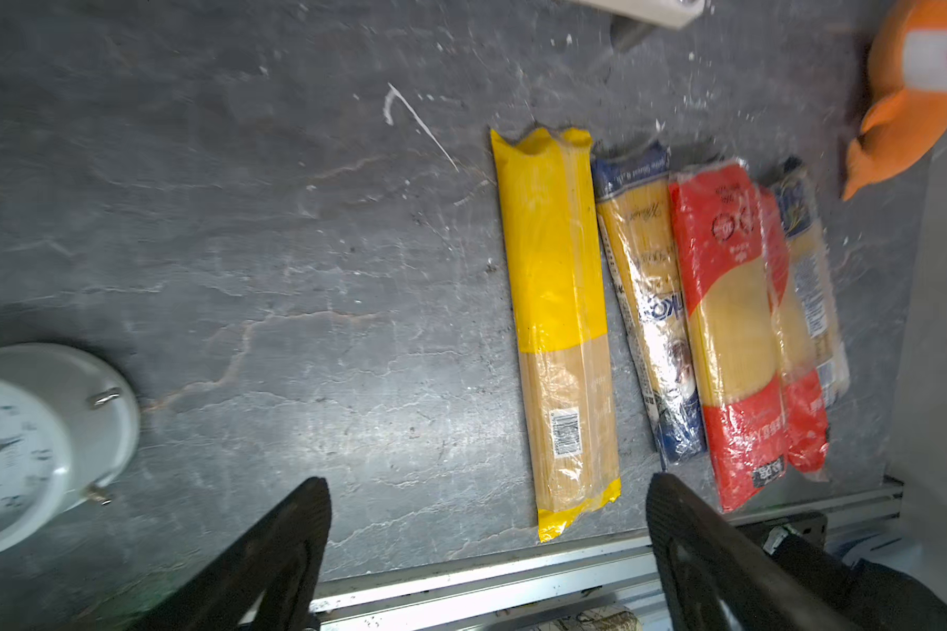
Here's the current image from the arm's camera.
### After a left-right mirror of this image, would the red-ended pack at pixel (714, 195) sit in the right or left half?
Left

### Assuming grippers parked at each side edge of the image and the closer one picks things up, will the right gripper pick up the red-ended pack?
Yes

